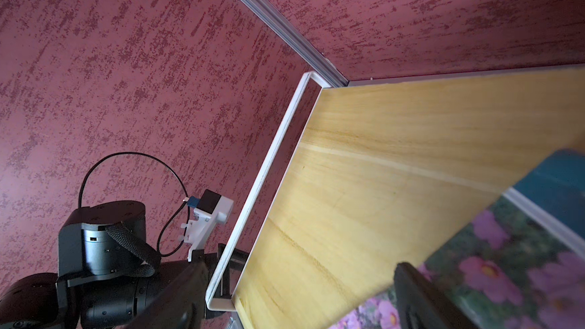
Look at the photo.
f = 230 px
[request] Move the jaws to point at the yellow board @ (408, 155): how far each way? Answer in centimeters. Tell me briefly.
[reply] About 6.1cm to the right and 2.9cm up.
